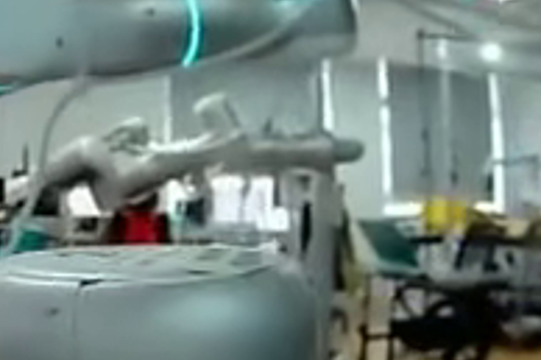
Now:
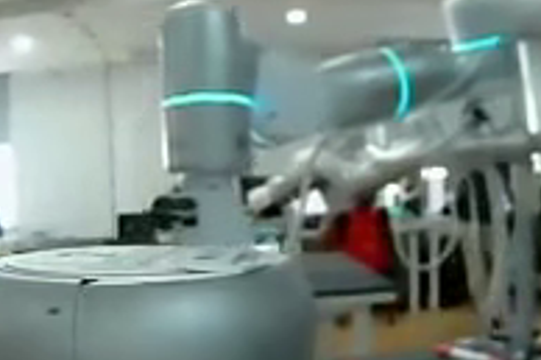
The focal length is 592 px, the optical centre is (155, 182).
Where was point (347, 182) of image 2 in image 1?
[120, 176]
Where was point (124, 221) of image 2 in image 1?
out of view
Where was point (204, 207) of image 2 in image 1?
out of view
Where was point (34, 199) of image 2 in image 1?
out of view
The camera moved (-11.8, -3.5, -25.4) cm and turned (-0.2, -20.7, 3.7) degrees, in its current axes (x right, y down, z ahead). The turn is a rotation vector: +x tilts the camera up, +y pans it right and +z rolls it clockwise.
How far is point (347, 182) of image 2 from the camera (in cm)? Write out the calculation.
Same point in image 1: (120, 176)
Lens distortion: too large to triangulate
Depth ≈ 179.9 cm
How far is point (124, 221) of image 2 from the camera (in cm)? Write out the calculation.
Same point in image 1: out of view, so can't triangulate
Depth ≈ 478.5 cm
